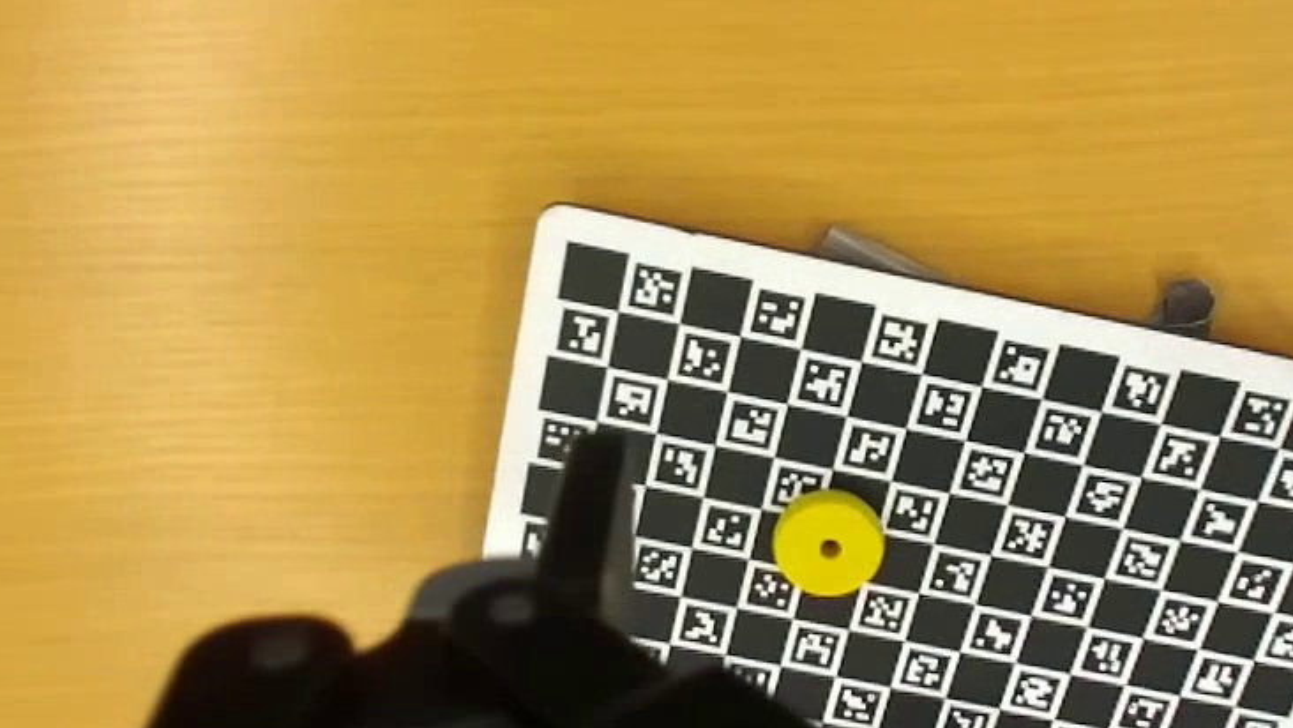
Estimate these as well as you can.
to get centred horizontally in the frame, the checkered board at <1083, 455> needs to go left.
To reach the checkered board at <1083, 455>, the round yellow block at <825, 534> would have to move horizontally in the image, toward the right.
